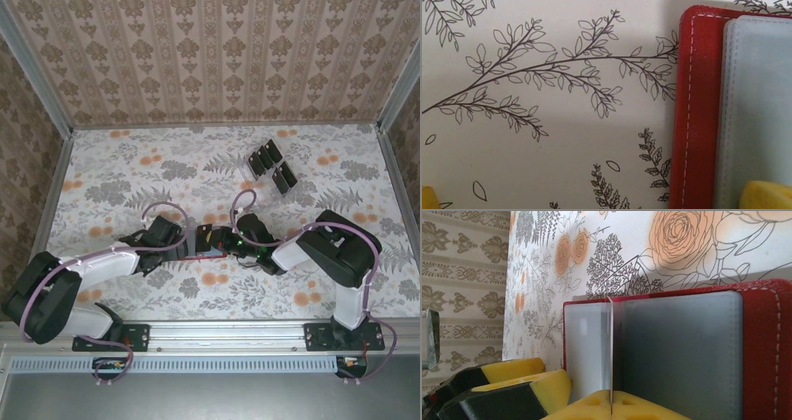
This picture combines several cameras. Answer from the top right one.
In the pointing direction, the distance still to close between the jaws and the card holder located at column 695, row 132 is 0.010 meters.
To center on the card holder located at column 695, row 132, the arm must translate right.
